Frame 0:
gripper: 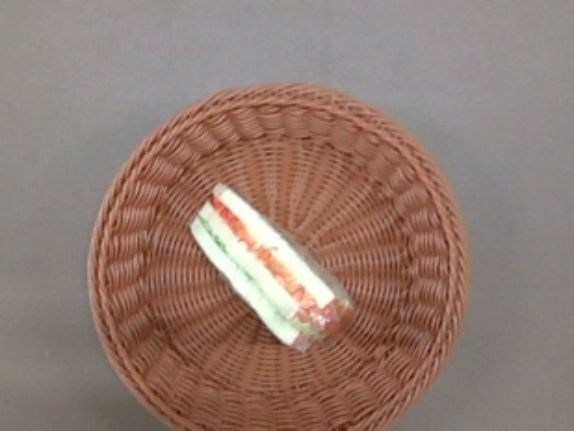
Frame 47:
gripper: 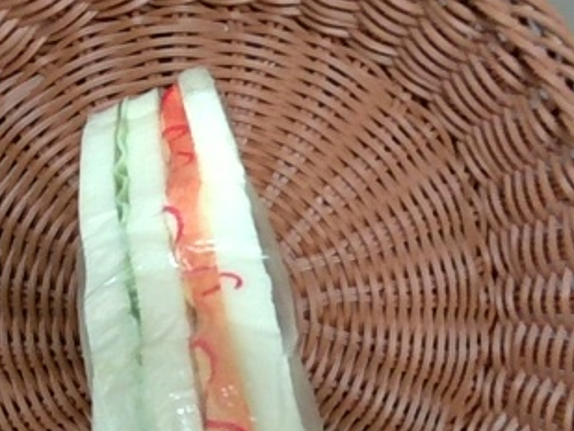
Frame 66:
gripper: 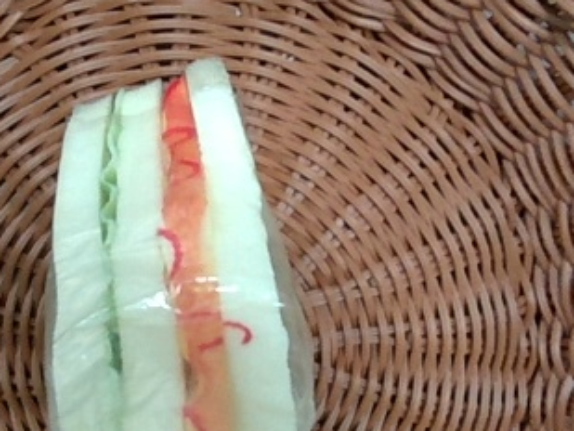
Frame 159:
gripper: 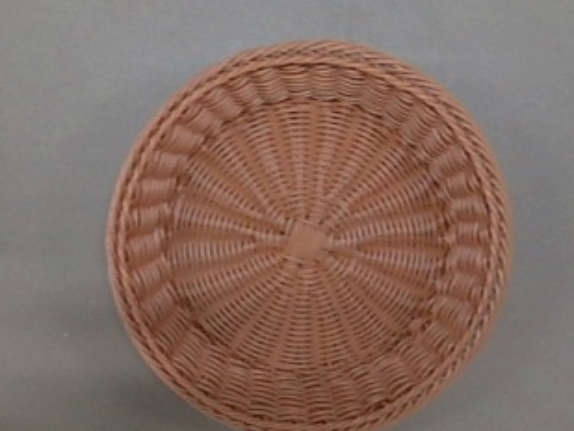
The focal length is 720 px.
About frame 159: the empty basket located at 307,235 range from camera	56.3cm
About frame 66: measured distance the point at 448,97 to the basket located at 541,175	3.6cm
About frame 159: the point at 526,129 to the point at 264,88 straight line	20.9cm
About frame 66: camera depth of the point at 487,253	22.8cm
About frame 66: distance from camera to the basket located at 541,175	22.0cm
